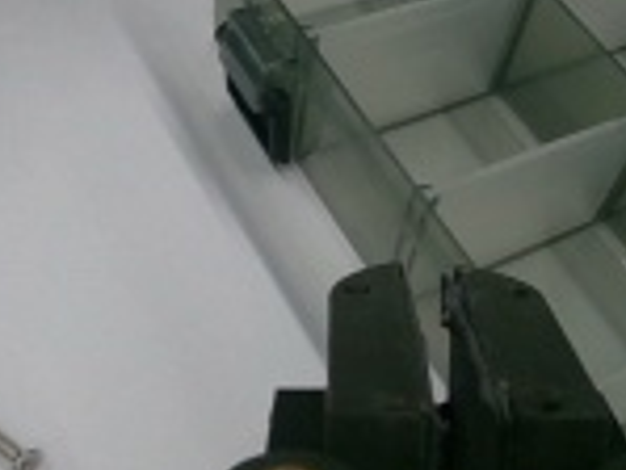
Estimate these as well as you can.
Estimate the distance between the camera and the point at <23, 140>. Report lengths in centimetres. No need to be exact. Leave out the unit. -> 23
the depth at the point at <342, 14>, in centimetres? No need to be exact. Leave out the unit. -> 27
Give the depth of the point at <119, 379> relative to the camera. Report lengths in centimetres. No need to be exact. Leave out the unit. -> 19
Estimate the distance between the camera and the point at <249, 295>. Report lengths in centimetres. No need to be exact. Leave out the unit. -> 21
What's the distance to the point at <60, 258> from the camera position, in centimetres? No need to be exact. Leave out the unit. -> 21
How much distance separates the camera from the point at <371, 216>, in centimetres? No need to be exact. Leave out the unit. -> 20
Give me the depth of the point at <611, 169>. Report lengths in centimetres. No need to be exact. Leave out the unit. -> 21
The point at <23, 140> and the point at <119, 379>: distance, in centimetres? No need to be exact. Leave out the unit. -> 7
